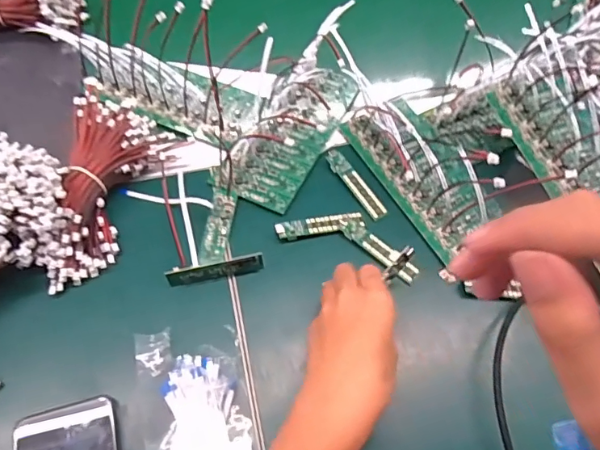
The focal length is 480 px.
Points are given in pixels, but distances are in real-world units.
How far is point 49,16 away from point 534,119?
53.6cm

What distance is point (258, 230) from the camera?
443 millimetres

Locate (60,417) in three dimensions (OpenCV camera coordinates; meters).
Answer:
(-0.177, 0.142, 0.350)

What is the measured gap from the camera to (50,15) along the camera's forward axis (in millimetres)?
550

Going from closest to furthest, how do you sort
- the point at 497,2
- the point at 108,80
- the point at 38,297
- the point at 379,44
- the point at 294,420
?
1. the point at 294,420
2. the point at 38,297
3. the point at 108,80
4. the point at 497,2
5. the point at 379,44

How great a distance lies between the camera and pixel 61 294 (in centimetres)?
40.9

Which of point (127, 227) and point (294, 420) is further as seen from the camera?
point (127, 227)

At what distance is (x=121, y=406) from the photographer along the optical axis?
373 mm

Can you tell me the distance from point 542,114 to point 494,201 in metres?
0.09

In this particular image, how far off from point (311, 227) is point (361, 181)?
0.07m

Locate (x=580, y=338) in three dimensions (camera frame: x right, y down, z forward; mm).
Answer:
(79, 32, 134)

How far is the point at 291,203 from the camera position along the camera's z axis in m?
0.46

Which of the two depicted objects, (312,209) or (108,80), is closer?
(312,209)

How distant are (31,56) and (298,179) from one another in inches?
14.23

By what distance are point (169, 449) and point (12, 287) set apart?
0.636 ft

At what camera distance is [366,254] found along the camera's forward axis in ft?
1.41

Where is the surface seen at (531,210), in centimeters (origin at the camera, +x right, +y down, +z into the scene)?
(7.0, -0.4, 14.5)

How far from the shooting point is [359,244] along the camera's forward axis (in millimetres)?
432

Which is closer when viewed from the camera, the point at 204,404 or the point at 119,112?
the point at 204,404

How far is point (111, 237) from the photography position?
0.43m

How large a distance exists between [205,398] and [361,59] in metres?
0.77

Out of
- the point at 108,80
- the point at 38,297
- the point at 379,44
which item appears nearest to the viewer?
the point at 38,297

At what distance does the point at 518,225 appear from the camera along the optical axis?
143 millimetres
